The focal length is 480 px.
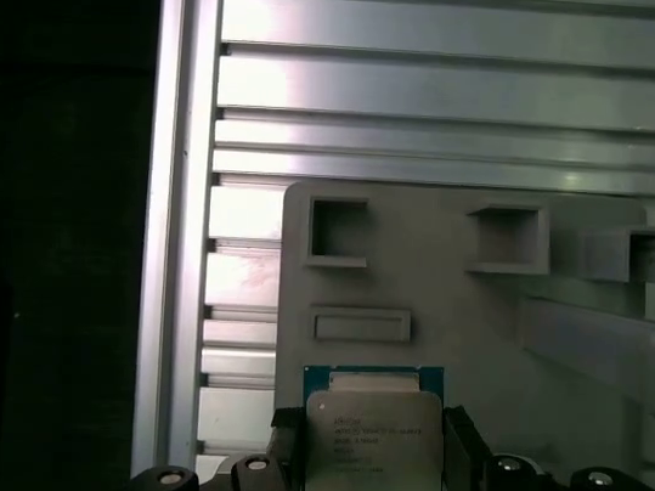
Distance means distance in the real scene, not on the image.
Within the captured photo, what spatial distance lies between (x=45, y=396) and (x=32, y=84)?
0.72 m

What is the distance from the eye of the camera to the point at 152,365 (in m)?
0.29

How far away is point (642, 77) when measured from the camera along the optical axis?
0.29 m

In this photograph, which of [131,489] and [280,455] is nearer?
[131,489]

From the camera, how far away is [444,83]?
291mm

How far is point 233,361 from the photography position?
28.9 cm

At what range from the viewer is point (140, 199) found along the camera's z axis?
1118 millimetres

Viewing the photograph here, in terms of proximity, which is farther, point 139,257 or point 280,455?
point 139,257

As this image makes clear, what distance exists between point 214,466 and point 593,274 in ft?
0.80

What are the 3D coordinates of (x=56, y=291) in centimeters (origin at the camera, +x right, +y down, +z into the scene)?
(-61.9, 10.4, 111.6)

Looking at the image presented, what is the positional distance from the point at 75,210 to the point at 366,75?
1.02m

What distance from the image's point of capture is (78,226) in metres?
1.12

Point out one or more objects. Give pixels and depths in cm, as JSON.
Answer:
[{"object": "cpu", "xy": [373, 447], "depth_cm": 14.8}]

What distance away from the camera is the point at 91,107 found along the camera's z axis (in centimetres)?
112.2

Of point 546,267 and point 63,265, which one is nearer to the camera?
point 546,267

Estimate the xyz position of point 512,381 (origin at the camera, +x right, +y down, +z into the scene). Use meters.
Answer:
(0.109, 0.080, 0.282)

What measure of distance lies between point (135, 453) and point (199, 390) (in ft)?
0.17

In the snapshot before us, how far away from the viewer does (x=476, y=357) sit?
28.2cm
